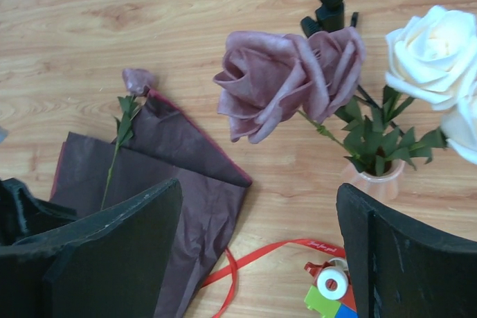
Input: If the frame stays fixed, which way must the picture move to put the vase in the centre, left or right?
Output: left
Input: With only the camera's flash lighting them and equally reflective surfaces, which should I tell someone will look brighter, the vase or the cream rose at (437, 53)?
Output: the cream rose
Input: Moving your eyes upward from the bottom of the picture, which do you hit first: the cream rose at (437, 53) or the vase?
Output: the vase
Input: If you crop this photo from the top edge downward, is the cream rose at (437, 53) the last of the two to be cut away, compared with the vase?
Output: no
